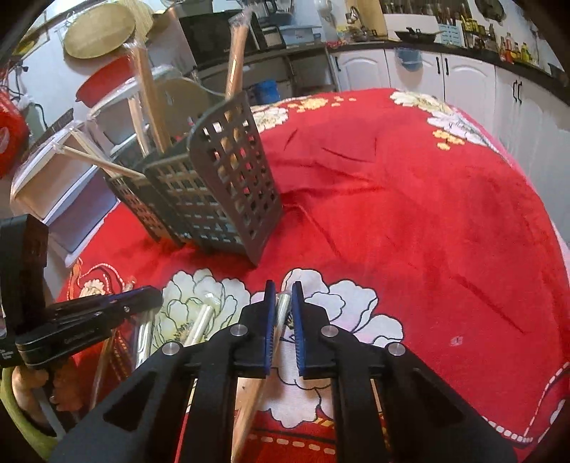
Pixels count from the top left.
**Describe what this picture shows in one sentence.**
A black gripper reaches over a kitchen table covered with a floral cloth, where wooden-looking utensils lie near a dark perforated holder, with cabinets and a counter in the background.

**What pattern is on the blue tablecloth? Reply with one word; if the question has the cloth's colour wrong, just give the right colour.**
Red

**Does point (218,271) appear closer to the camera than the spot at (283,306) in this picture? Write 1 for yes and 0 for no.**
0

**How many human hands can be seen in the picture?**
Just one

